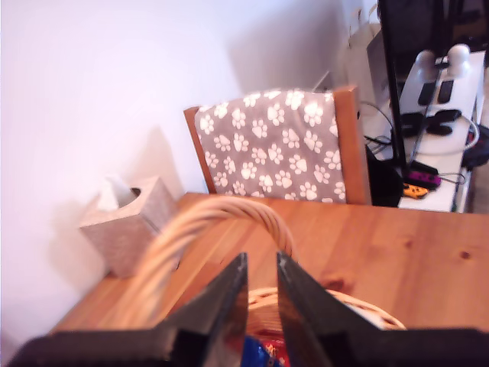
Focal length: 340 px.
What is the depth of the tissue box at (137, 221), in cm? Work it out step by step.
Physical span: about 13.9 cm
Opposite edges: (98, 250), (172, 196)
Span in the image = sqrt((172 - 98)^2 + (250 - 196)^2) = 92 px
Distance = focal length * physical span / span in the image = 340 * 13.9 / 92 = 51.4 cm
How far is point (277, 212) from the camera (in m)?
0.579
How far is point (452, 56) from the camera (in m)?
1.366
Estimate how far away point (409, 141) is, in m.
1.132
